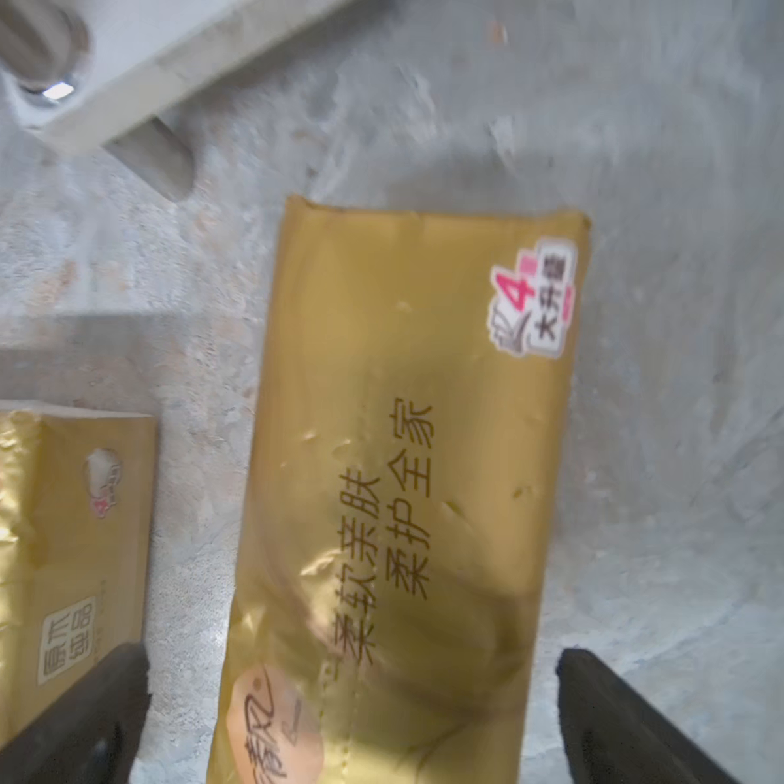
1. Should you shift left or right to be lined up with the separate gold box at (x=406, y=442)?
Right
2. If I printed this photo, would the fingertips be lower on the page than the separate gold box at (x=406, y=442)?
Yes
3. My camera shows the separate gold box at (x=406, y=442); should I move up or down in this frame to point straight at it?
Up
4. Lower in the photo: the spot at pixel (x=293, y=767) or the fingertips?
The spot at pixel (x=293, y=767)
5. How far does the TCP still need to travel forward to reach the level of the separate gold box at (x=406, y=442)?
Approximately 2.8 centimetres
